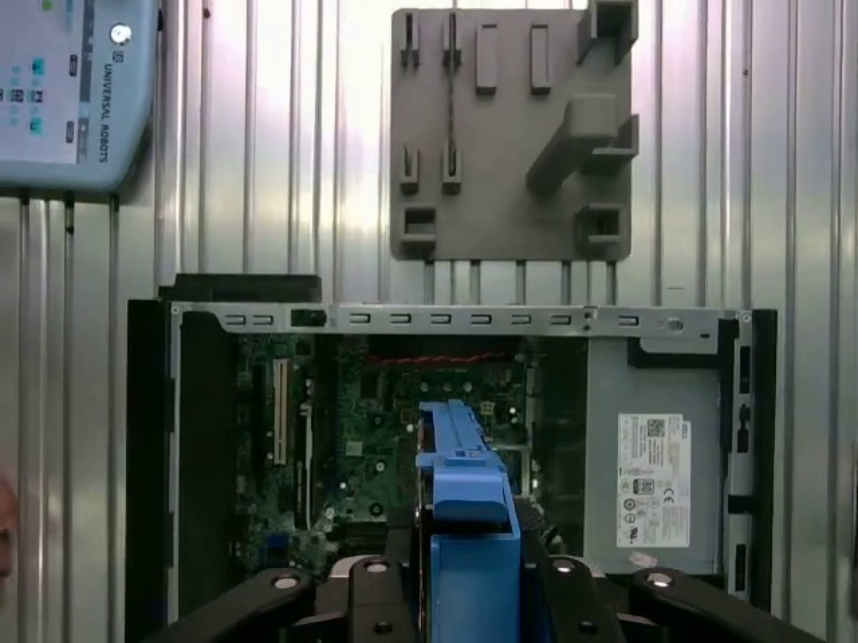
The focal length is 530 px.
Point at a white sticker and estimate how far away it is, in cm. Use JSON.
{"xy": [657, 470], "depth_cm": 30.7}
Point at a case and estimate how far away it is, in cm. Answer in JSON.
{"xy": [149, 442], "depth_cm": 29.2}
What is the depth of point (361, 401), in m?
0.449
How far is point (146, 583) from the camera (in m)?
0.292
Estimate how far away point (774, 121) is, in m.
0.469
